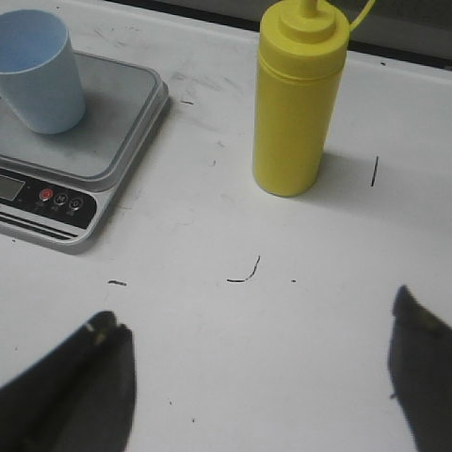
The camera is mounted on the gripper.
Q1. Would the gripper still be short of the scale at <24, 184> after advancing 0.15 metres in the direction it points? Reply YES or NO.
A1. YES

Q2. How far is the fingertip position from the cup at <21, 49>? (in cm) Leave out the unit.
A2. 38.1

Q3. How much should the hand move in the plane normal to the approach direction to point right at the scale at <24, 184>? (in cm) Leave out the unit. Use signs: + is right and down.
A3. -20.4, 4.8

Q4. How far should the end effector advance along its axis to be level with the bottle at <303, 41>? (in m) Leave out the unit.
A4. 0.224

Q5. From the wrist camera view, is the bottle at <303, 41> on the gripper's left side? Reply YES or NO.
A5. NO

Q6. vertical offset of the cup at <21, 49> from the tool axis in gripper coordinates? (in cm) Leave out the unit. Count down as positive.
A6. -6.3

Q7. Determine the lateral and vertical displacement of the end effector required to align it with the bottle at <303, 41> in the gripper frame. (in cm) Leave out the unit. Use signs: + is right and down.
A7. 3.0, -7.0

